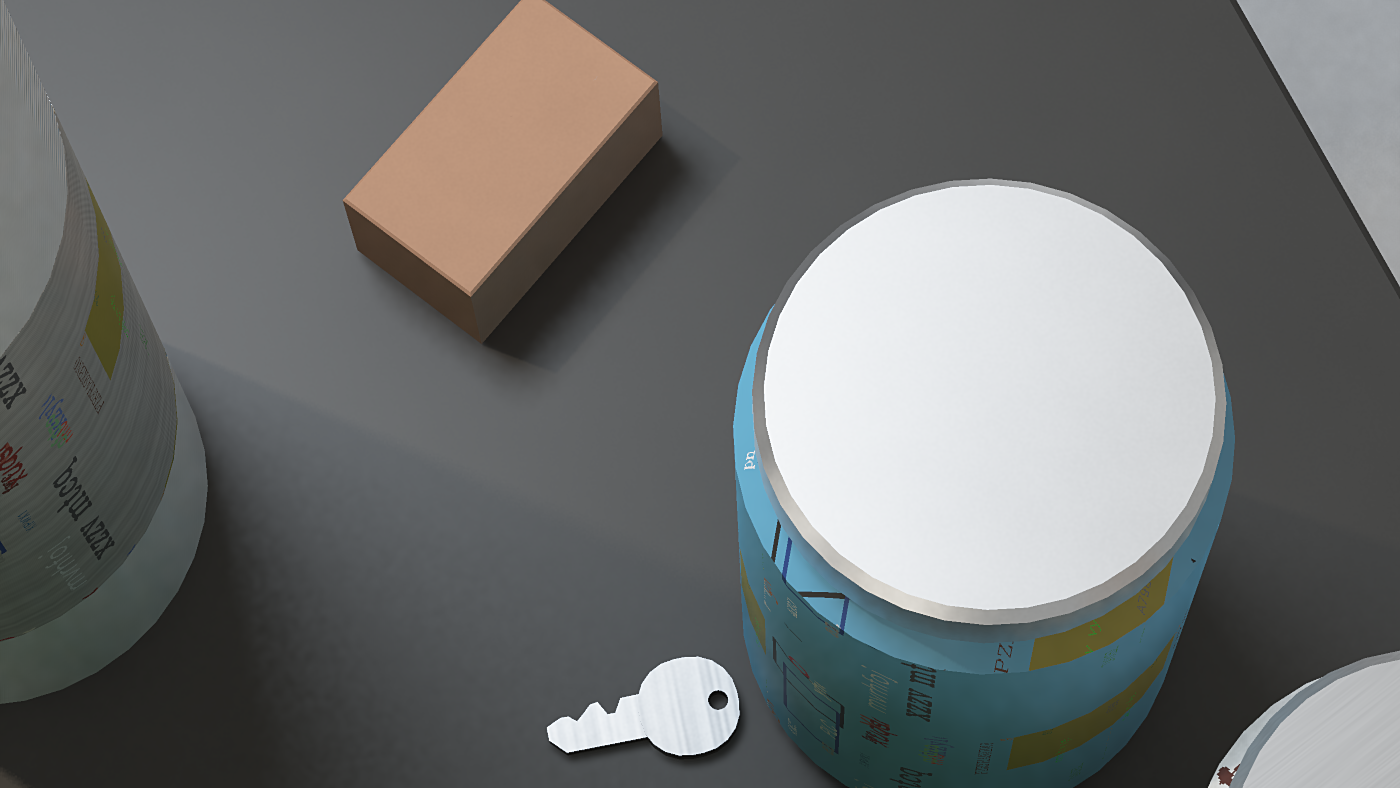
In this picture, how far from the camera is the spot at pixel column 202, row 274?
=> about 0.774 m
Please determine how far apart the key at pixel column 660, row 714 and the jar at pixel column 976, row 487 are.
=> about 0.140 m
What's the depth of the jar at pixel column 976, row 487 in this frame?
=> about 0.616 m
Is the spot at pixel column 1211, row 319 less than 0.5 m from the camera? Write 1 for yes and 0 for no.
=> 0
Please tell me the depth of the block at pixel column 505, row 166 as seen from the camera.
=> about 0.750 m
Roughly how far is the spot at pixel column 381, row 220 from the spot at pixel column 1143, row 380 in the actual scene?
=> about 0.189 m
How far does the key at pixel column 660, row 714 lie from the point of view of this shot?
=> about 0.737 m
